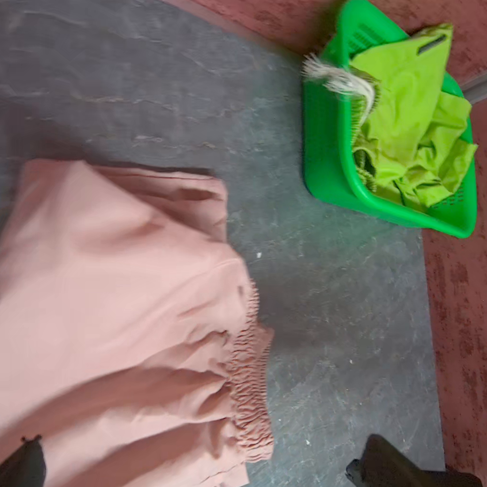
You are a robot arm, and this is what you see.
Need the left-right offset of the basket at (x=335, y=185) wrt the fingertips. 18.3 centimetres right
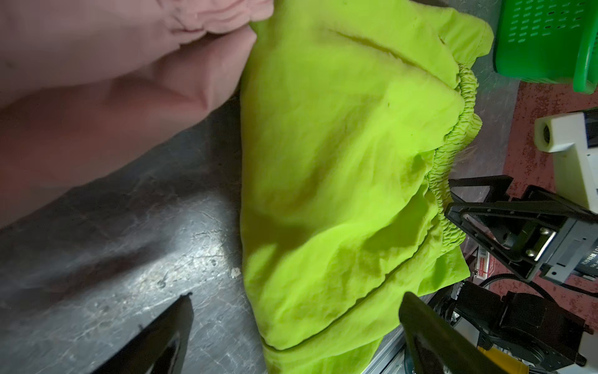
Need the left-right offset of the green cloth at (x=360, y=120) wrt the fingertips. 3.6 centimetres right
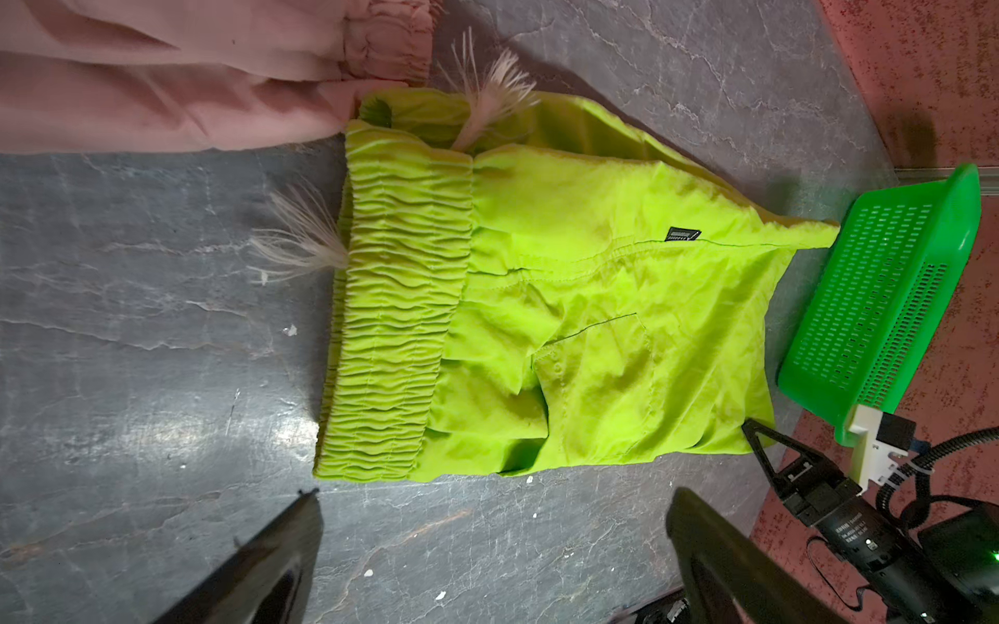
Need the left-right offset of the lime green thin fabric shorts at (x=553, y=291) wrt the fingertips. 4.4 centimetres right
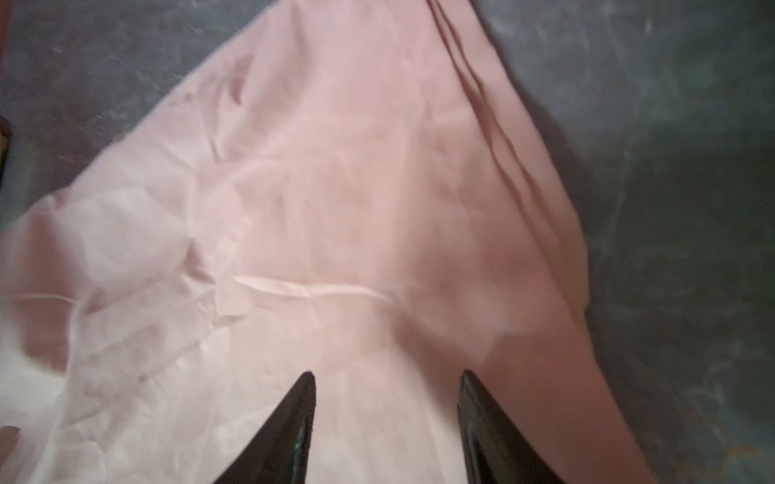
Need the left-right offset of the thin pink fabric at (x=327, y=219) wrt the fingertips. 2.7 centimetres left
